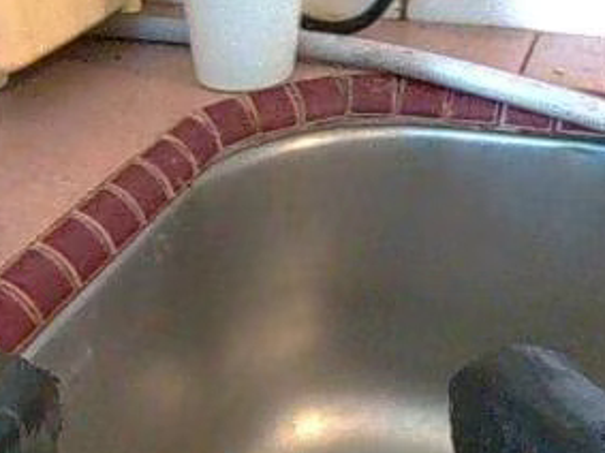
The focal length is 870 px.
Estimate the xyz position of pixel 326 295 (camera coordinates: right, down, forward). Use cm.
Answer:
(0.8, 2.6, 31.7)

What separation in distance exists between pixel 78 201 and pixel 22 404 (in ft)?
0.591

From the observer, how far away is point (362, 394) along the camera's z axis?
0.326 metres

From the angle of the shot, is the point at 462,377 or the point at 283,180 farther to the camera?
the point at 283,180

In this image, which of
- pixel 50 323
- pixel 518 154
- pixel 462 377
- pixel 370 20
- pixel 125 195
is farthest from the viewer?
pixel 370 20

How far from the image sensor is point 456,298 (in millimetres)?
321

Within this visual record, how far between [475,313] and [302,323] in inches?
2.48

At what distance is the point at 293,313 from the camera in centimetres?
31.3

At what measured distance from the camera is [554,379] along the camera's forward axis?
3.56 inches

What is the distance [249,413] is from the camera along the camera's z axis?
30.9cm

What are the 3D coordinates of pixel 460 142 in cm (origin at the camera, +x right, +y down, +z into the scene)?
(5.3, -2.8, 30.8)

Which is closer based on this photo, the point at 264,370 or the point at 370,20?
the point at 264,370

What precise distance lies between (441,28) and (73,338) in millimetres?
220

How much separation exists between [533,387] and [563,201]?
8.74 inches

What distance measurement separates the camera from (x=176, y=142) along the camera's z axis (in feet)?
0.946

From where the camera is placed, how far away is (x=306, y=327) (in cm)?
31.7

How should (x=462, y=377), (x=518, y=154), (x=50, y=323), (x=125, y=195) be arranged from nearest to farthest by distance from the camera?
1. (x=462, y=377)
2. (x=50, y=323)
3. (x=125, y=195)
4. (x=518, y=154)

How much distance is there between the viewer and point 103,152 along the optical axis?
0.918ft

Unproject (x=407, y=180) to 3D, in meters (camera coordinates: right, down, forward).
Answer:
(0.036, -0.015, 0.313)

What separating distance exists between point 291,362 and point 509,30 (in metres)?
0.164

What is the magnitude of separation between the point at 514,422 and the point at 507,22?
31.3 cm

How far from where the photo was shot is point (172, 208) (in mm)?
274

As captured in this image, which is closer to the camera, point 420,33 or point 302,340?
point 302,340
